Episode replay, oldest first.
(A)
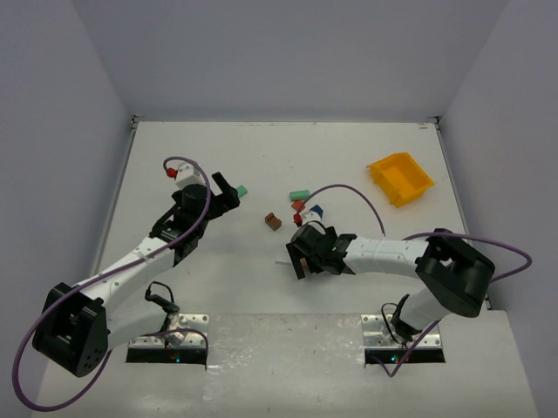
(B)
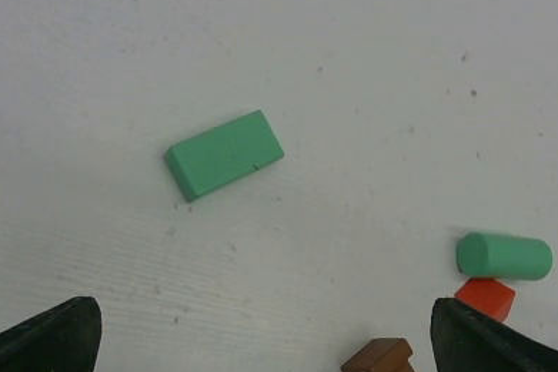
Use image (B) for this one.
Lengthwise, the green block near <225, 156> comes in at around 6.2 centimeters.
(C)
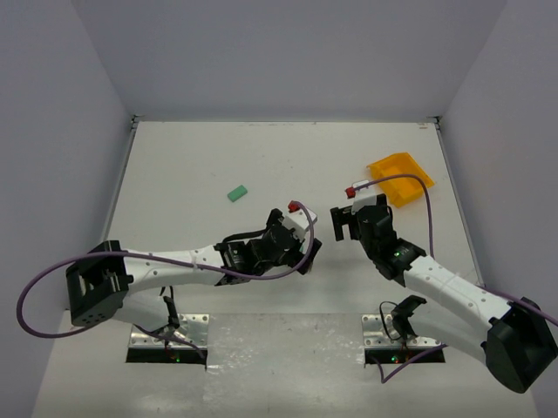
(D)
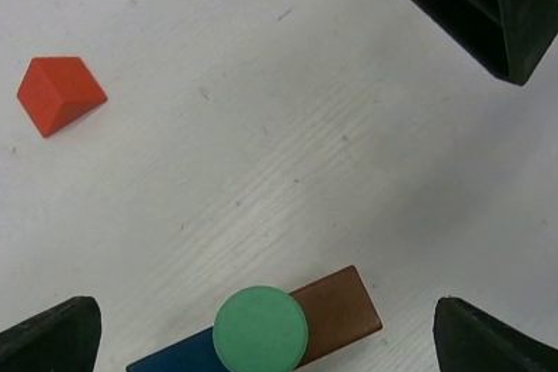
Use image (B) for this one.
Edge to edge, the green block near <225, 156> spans 3.0 centimeters.
